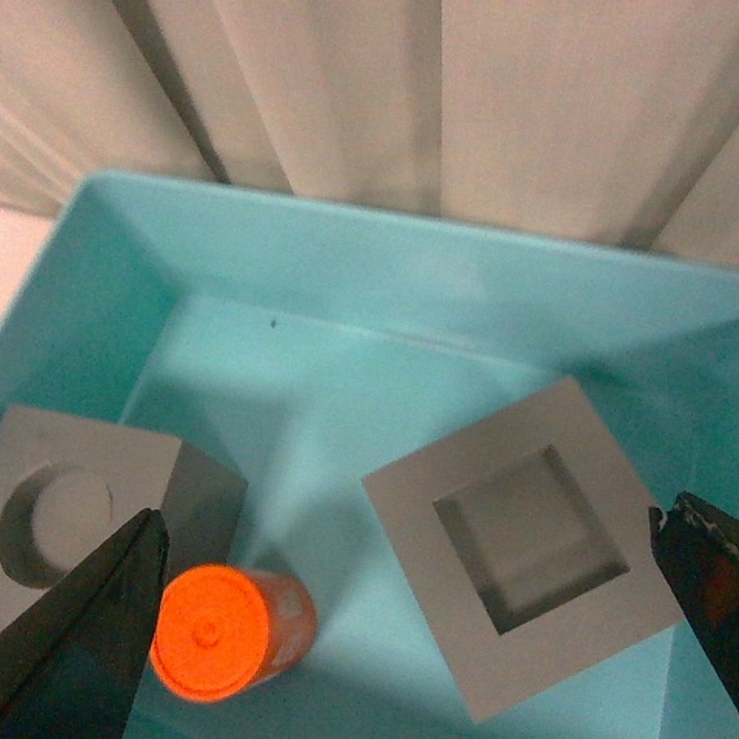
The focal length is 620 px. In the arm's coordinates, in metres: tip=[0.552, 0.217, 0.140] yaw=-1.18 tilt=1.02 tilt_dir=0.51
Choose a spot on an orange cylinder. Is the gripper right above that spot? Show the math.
Orange cylinder: at (216, 631)
Spot straight below the gripper: (425, 611)
Offset right in the picture ~ -0.074 m
Offset up in the picture ~ -0.006 m
Picture right, in the arm's axes = (cos(yaw), sin(yaw)) = (cos(-1.18), sin(-1.18)) = (0.381, -0.925)
Picture up, in the arm's axes = (-sin(yaw), cos(yaw)) = (0.925, 0.381)
Move = offset right * picture right + offset up * picture up = -0.074 * (0.381, -0.925) + (-0.006) * (0.925, 0.381) = (-0.034, 0.066) m
Goal = tip + move = (0.552, 0.217) + (-0.034, 0.066) = (0.518, 0.283) m
Length of the move = sqrt((-0.034)**2 + 0.066**2) = 0.074 m
Lined up (within 0.02 m)? 0.074 >= 0.02, so no
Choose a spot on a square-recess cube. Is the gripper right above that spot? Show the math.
Square-recess cube: at (530, 538)
Spot straight below the gripper: (425, 611)
Offset right in the picture ~ 0.039 m
Offset up in the picture ~ 0.025 m
Picture right, in the arm's axes = (cos(yaw), sin(yaw)) = (cos(-1.18), sin(-1.18)) = (0.381, -0.925)
Picture up, in the arm's axes = (-sin(yaw), cos(yaw)) = (0.925, 0.381)
Move = offset right * picture right + offset up * picture up = 0.039 * (0.381, -0.925) + 0.025 * (0.925, 0.381) = (0.038, -0.027) m
Goal = tip + move = (0.552, 0.217) + (0.038, -0.027) = (0.590, 0.190) m
Length of the move = sqrt(0.038**2 + (-0.027)**2) = 0.047 m
Lined up (within 0.02 m)? 0.047 >= 0.02, so no
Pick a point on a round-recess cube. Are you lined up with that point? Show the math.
Round-recess cube: at (60, 522)
Spot straight below the gripper: (425, 611)
Offset right in the picture ~ -0.155 m
Offset up in the picture ~ 0.039 m
Picture right, in the arm's axes = (cos(yaw), sin(yaw)) = (cos(-1.18), sin(-1.18)) = (0.381, -0.925)
Picture up, in the arm's axes = (-sin(yaw), cos(yaw)) = (0.925, 0.381)
Move = offset right * picture right + offset up * picture up = -0.155 * (0.381, -0.925) + 0.039 * (0.925, 0.381) = (-0.023, 0.158) m
Goal = tip + move = (0.552, 0.217) + (-0.023, 0.158) = (0.529, 0.375) m
Length of the move = sqrt((-0.023)**2 + 0.158**2) = 0.160 m
Lined up (within 0.02 m)? 0.160 >= 0.02, so no
